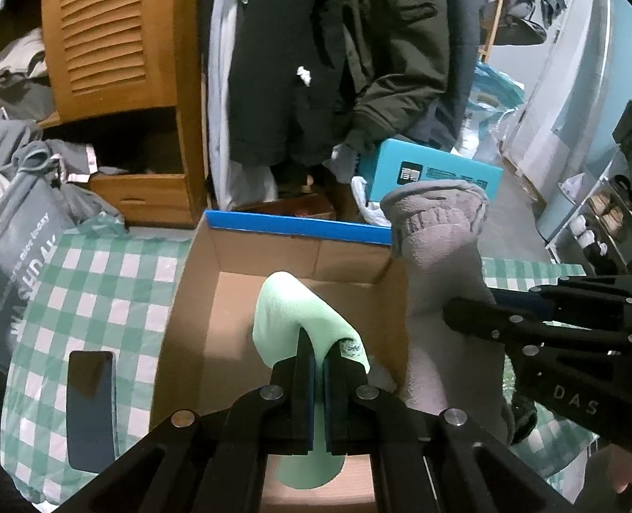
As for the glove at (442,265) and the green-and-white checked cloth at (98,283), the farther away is the green-and-white checked cloth.
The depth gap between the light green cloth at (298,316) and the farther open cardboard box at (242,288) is 23.3 centimeters.
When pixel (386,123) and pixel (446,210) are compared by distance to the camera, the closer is pixel (446,210).
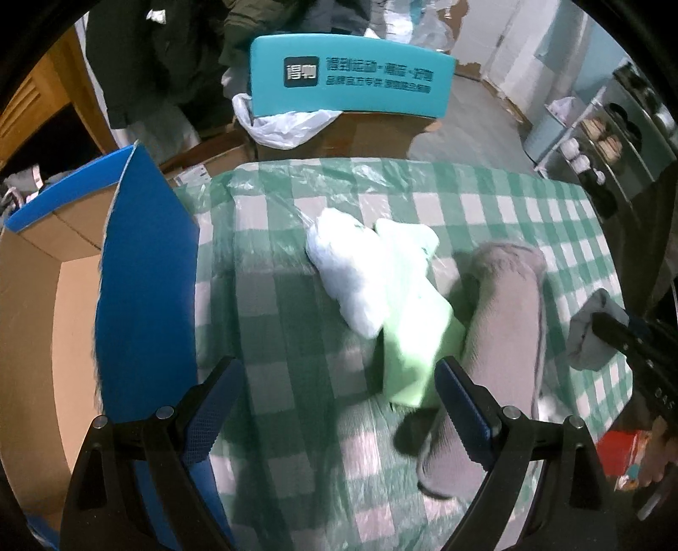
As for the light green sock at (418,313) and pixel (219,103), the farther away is pixel (219,103).
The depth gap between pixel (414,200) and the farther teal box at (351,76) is 6.2 centimeters.
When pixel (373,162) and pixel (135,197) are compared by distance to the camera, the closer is pixel (135,197).
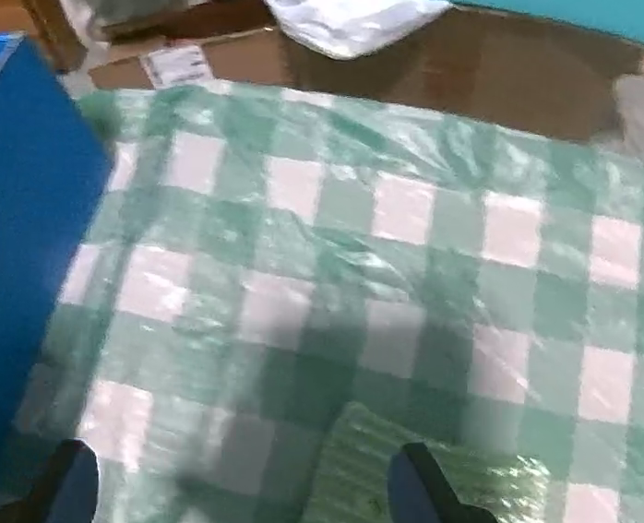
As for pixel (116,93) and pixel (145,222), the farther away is pixel (116,93).
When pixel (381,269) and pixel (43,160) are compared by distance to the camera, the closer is pixel (43,160).
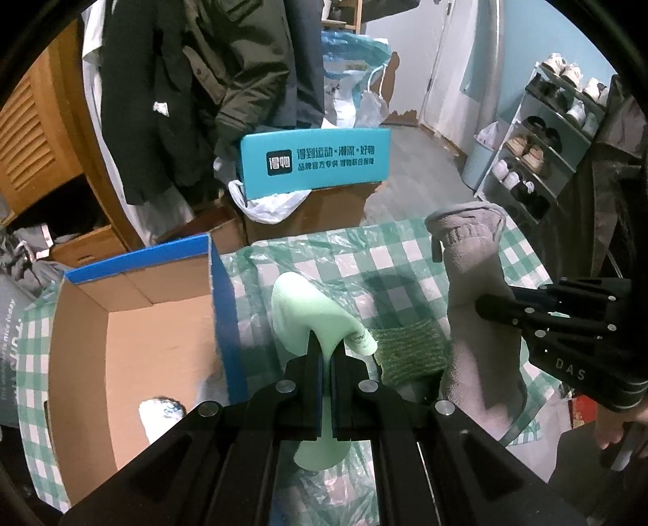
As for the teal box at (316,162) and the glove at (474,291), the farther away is the teal box.
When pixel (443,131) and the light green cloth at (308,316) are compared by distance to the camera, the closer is the light green cloth at (308,316).
